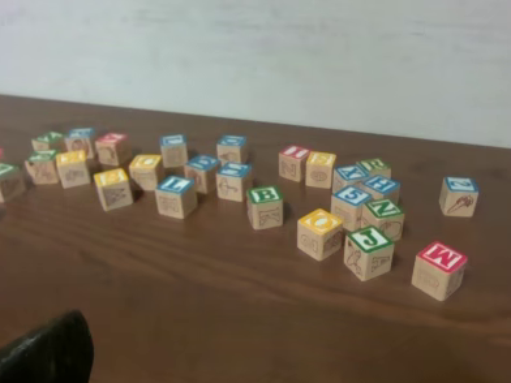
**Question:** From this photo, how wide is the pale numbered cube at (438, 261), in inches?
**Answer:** 1.5 in

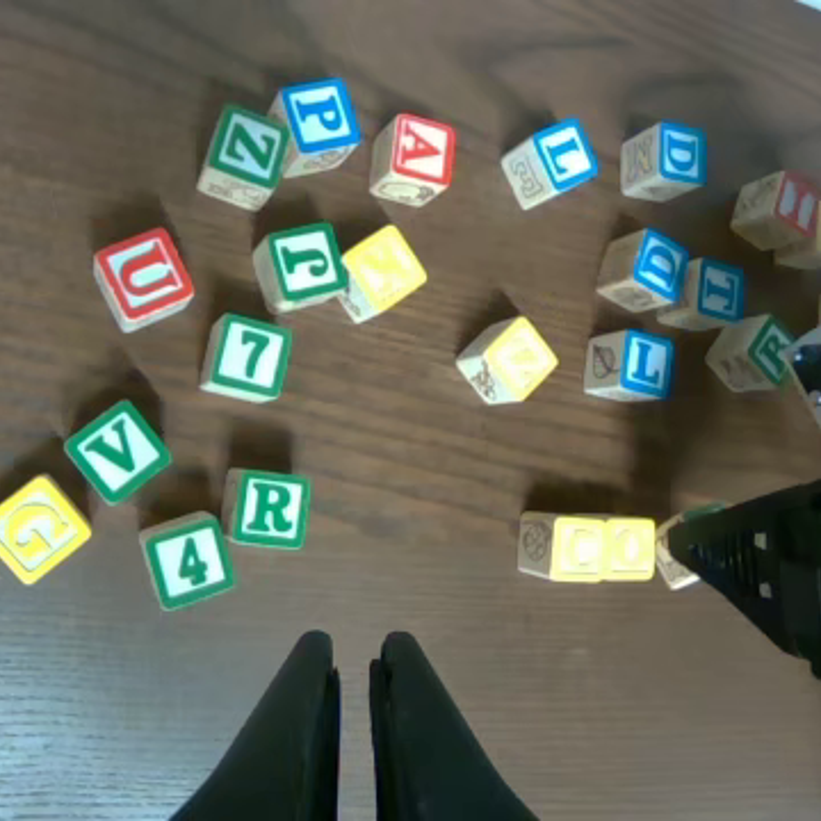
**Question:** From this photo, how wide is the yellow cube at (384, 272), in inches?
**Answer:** 1.5 in

